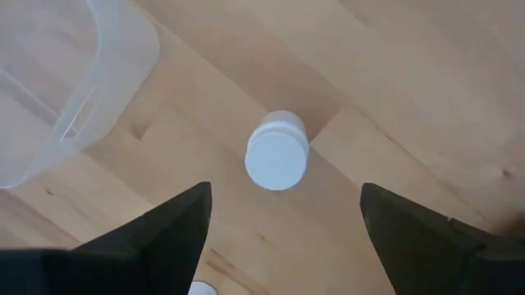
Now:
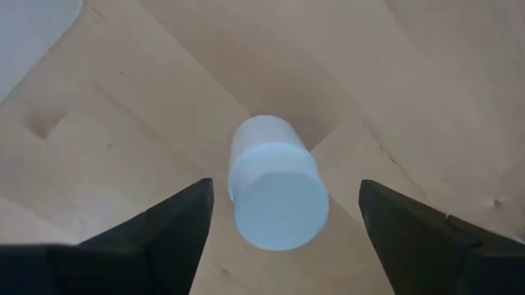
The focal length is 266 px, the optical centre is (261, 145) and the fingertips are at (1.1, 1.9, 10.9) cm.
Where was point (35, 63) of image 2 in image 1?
[135, 92]
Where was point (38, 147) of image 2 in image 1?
[137, 147]
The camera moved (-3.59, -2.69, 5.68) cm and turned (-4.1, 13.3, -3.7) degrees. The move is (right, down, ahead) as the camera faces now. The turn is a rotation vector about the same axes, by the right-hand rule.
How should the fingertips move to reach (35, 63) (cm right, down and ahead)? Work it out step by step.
Same point in image 1: (135, 92)
Lens distortion: small, but the point shifts too little to triangulate reliably
Estimated depth ≈ 14.6 cm
Right of the camera ≈ -12.6 cm
Down from the camera ≈ -4.6 cm
Offset = (right, down, depth) − fingertips = (-12.6, -4.6, 14.6) − (1.1, 1.9, 10.9) = (-13.7, -6.5, 3.7) cm
Between the fingers? no
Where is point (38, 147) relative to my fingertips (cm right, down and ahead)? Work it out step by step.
Same point in image 1: (137, 147)
Lens distortion: small
Corrected for the turn = (137, 147) rotated by (4.1, -13.3, 3.7) degrees = (51, 115)
Parallax in y = 115 − 147 = -32 px
Pixels from centre = 115 − 145 = -30 px
Depth = (focal length × move down − pixels from centre × move ahead) / parallax = (266 × (-2.69) − (-30) × 5.68) / (-32) = (-715.54 − (-170.4)) / (-32) = -545.14 / (-32) = 17.0 cm
Right of the camera ≈ -14.4 cm
Down from the camera ≈ 0.2 cm
Offset = (right, down, depth) − fingertips = (-14.4, 0.2, 17.0) − (1.1, 1.9, 10.9) = (-15.5, -1.7, 6.1) cm
Between the fingers? no
